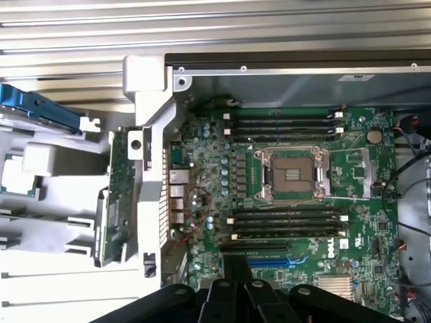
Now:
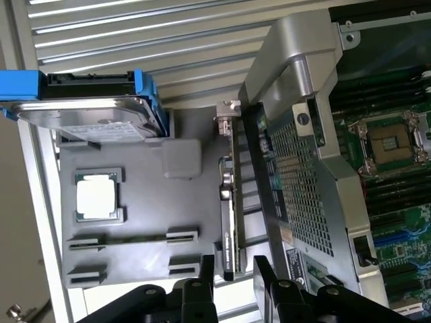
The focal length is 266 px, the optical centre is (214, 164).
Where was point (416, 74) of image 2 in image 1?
[331, 113]
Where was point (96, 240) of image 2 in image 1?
[10, 211]
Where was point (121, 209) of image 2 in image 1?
[39, 189]
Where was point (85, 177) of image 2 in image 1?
[13, 157]
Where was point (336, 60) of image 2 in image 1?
[164, 100]
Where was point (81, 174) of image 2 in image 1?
[11, 154]
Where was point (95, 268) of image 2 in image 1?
[8, 234]
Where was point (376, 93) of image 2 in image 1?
[289, 124]
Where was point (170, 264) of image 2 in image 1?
[68, 243]
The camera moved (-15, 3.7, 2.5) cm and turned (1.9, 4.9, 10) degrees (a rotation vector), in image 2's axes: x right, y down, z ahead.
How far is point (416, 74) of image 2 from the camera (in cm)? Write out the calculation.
In image 1: (331, 113)
Lens distortion: small
Corrected for the turn = (331, 113) rotated by (-1.9, -4.9, -10) degrees = (295, 107)
Disparity in x = 295 - 416 = -121 px
Pixels from centre = 295 - 214 = 81 px
Depth = (focal length * move right - pixels from centre * move ahead) / disparity = (266 * (-15) - 81 * 2.5) / (-121) = (-3990 - 202.5) / (-121) = -4192.5 / (-121) = 34.6 cm
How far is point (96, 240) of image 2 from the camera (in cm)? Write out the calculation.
In image 1: (10, 211)
Lens distortion: small
Corrected for the turn = (10, 211) rotated by (-1.9, -4.9, -10) degrees = (-17, 264)
Disparity in x = -17 - 96 = -113 px
Pixels from centre = -17 - 214 = -231 px
Depth = (focal length * move right - pixels from centre * move ahead) / disparity = (266 * (-15) - (-231) * 2.5) / (-113) = (-3990 - (-577.5)) / (-113) = -3412.5 / (-113) = 30.2 cm
